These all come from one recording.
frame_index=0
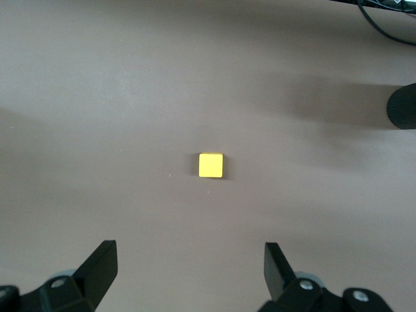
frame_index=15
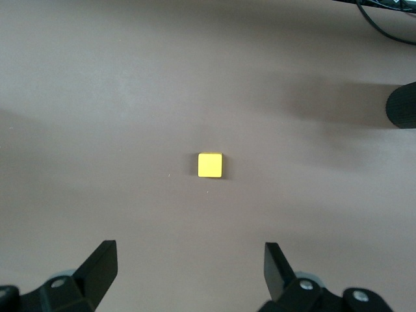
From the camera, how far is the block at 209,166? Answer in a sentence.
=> That's 533 mm.
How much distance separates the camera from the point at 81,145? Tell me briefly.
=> Estimated at 597 mm.
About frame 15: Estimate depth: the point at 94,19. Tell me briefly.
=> Approximately 572 mm.
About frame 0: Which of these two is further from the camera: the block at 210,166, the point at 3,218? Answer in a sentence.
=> The point at 3,218 is deeper.
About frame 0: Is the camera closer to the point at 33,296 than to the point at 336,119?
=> yes
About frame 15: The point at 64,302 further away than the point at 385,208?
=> no
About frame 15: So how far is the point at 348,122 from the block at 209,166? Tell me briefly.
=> approx 326 mm
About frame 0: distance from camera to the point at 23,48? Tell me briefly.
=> Roughly 587 mm.
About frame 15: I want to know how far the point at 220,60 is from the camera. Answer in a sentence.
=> That's 563 mm.
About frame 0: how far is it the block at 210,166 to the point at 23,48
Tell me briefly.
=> Around 522 mm.
